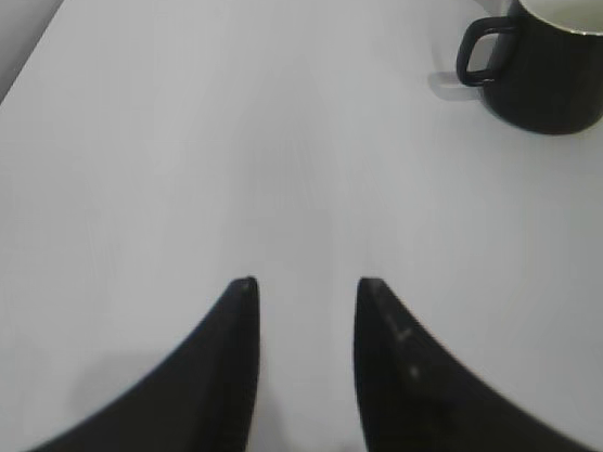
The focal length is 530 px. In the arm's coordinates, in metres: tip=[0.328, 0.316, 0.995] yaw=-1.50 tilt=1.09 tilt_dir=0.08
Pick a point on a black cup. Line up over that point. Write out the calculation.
Black cup: pixel (559, 51)
Going straight down, the gripper lands: below the picture
Gap right in the picture ≈ 0.159 m
Gap up in the picture ≈ 0.227 m
Picture right, in the arm's axes = (cos(yaw), sin(yaw)) = (cos(-1.50), sin(-1.50)) = (0.071, -0.997)
Picture up, in the arm's axes = (-sin(yaw), cos(yaw)) = (0.997, 0.071)
Move = gap right × picture right + gap up × picture up = 0.159 × (0.071, -0.997) + 0.227 × (0.997, 0.071) = (0.238, -0.142) m
Goal = tip + move = (0.328, 0.316) + (0.238, -0.142) = (0.566, 0.174) m
Distance to move = √(0.238² + (-0.142)²) = 0.277 m
Lined up before the move (within 0.02 m)? 0.277 ≥ 0.02, so no
